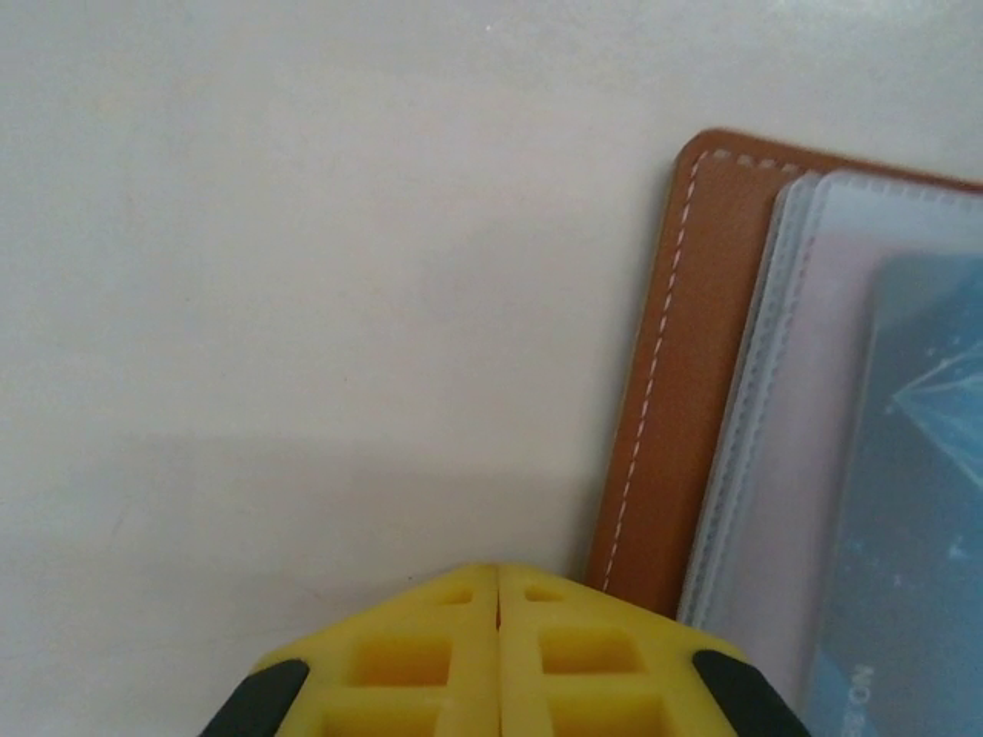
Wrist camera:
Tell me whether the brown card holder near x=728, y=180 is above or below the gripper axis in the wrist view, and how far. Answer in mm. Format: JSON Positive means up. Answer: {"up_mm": 60}
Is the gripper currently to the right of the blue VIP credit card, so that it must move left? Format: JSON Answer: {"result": false}
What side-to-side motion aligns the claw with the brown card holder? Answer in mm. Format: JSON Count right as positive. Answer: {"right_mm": 30}
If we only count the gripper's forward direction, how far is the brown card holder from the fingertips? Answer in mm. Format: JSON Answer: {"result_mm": 14}
